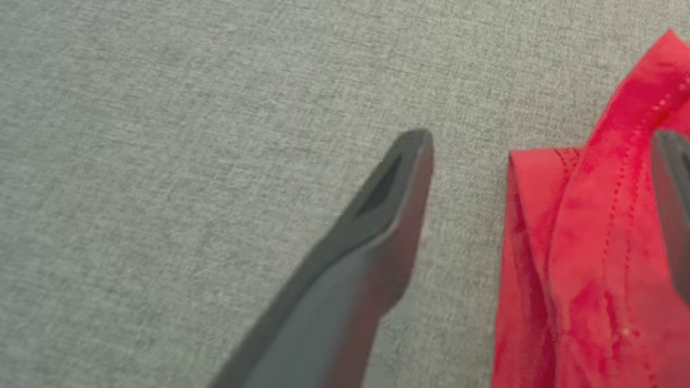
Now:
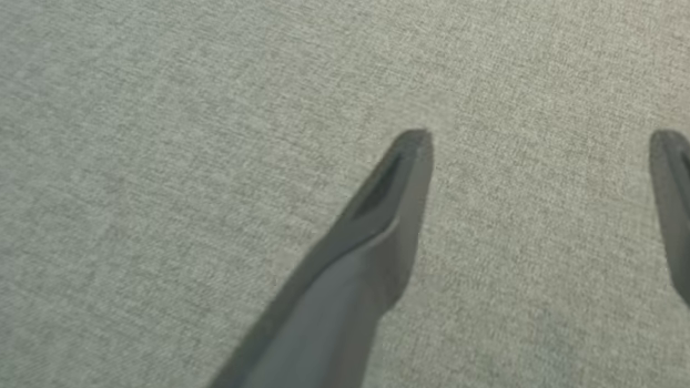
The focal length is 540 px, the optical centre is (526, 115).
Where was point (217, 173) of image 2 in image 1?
[13, 345]
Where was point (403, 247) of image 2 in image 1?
on the gripper
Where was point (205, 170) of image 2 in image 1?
out of view
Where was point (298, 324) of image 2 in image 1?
on the gripper
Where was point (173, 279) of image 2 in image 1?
out of view
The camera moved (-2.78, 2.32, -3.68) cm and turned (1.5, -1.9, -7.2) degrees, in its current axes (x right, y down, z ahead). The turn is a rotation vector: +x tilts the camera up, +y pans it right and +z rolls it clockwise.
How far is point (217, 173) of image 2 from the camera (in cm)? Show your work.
In image 1: (13, 345)
Lens distortion: too large to triangulate
Estimated depth ~ 15.3 cm
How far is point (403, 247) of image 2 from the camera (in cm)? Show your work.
In image 1: it moves with the camera, so can't triangulate
Estimated depth ~ 8.4 cm
